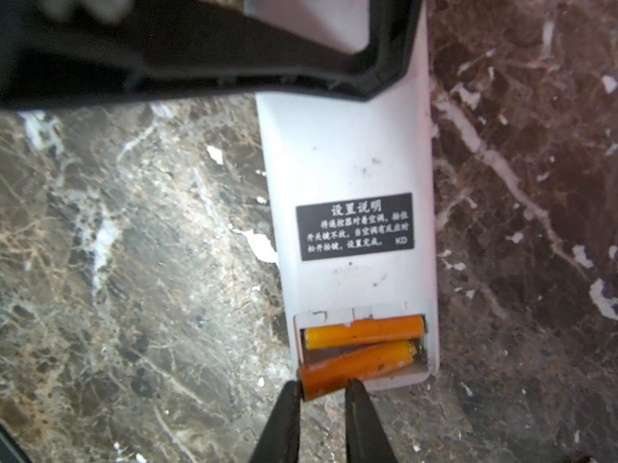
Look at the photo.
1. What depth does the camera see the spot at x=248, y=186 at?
0.108 m
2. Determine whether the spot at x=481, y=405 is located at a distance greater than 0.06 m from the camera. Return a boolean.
True
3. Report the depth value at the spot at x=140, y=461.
0.128 m
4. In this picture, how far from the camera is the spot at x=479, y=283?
0.112 m
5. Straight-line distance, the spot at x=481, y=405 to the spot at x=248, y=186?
0.132 m
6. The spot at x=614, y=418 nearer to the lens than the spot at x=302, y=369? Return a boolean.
False
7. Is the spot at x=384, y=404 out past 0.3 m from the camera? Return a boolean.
False
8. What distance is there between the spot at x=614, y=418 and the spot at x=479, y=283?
0.091 m
